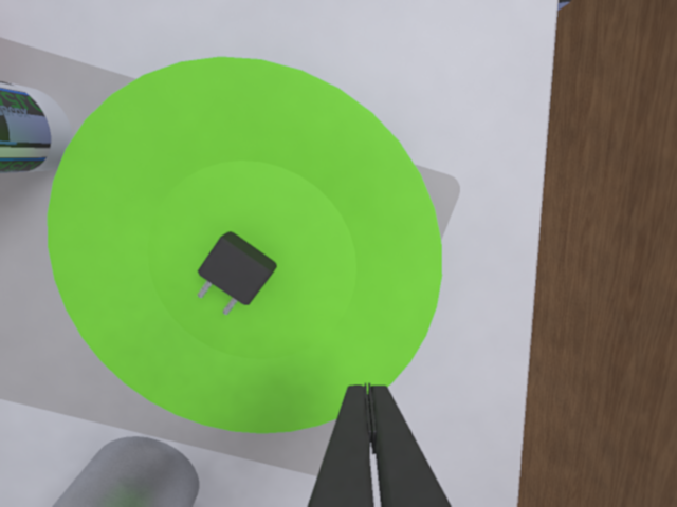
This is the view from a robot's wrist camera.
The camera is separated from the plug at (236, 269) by 7.6 in.
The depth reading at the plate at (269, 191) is 7.8 in.
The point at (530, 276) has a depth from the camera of 8.4 in.
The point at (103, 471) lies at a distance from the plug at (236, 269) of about 7.3 in.
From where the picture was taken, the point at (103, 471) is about 9.2 in away.
